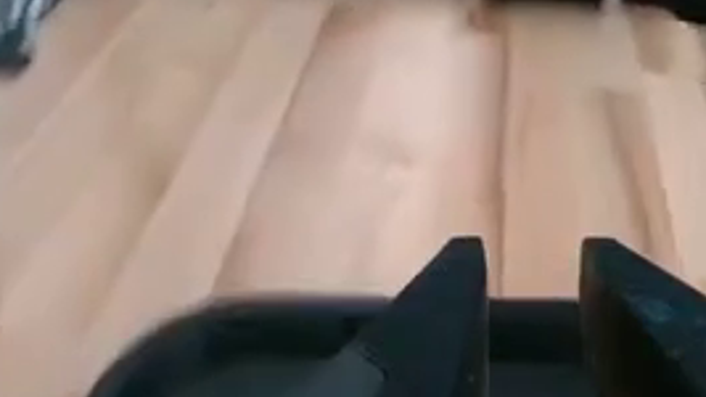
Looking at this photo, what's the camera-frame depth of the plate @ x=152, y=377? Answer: 0.363 m.
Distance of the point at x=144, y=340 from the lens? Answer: 0.369 m.
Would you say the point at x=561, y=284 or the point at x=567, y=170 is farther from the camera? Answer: The point at x=567, y=170.
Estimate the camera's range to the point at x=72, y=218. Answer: 0.468 m.
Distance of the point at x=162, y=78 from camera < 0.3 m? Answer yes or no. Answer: No.
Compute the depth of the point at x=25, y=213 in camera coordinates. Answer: 0.472 m.
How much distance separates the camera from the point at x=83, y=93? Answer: 0.559 m.
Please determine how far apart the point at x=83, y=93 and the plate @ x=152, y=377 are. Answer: 0.255 m.
